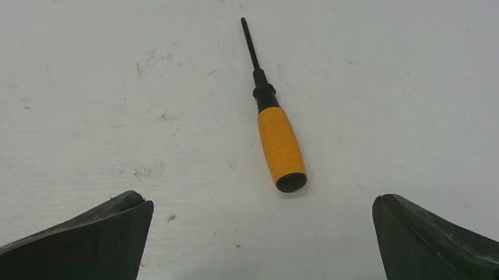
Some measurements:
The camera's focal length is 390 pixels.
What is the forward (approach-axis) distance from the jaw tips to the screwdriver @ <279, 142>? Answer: 0.075 metres
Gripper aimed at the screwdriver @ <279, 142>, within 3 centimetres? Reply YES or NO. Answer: NO
